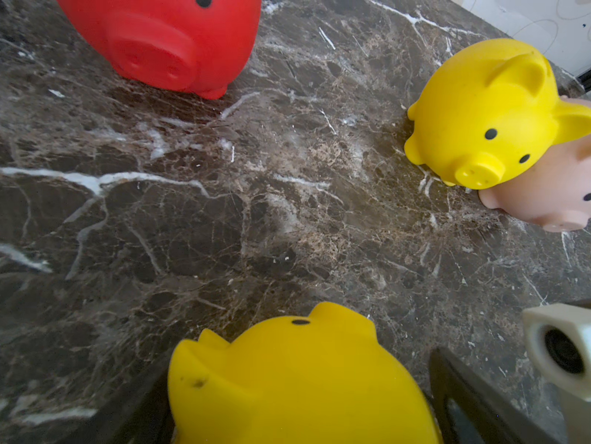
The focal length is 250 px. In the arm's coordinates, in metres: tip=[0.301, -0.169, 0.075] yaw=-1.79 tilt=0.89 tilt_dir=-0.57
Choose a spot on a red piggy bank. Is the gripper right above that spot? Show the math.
Red piggy bank: pixel (179, 45)
Going straight down, the gripper lands at: (263, 346)
Error right in the image ~ -0.063 m
Error up in the image ~ 0.127 m
Image right, in the arm's axes = (cos(yaw), sin(yaw)) = (cos(-1.79), sin(-1.79)) = (-0.217, -0.976)
Image up, in the arm's axes = (-sin(yaw), cos(yaw)) = (0.976, -0.217)
Move = error right * image right + error up * image up = -0.063 * (-0.217, -0.976) + 0.127 * (0.976, -0.217) = (0.138, 0.034) m
Target = tip + move = (0.301, -0.169) + (0.138, 0.034) = (0.439, -0.135) m
Distance to move = sqrt(0.138**2 + 0.034**2) = 0.142 m
Lined up (within 0.02 m)? 0.142 >= 0.02, so no
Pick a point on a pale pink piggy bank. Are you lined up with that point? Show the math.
Pale pink piggy bank: pixel (585, 173)
Going straight down, the gripper lands at: (263, 346)
Error right in the image ~ 0.242 m
Error up in the image ~ 0.118 m
Image right, in the arm's axes = (cos(yaw), sin(yaw)) = (cos(-1.79), sin(-1.79)) = (-0.217, -0.976)
Image up, in the arm's axes = (-sin(yaw), cos(yaw)) = (0.976, -0.217)
Move = error right * image right + error up * image up = 0.242 * (-0.217, -0.976) + 0.118 * (0.976, -0.217) = (0.063, -0.262) m
Target = tip + move = (0.301, -0.169) + (0.063, -0.262) = (0.364, -0.431) m
Distance to move = sqrt(0.063**2 + (-0.262)**2) = 0.269 m
Lined up (within 0.02 m)? 0.269 >= 0.02, so no
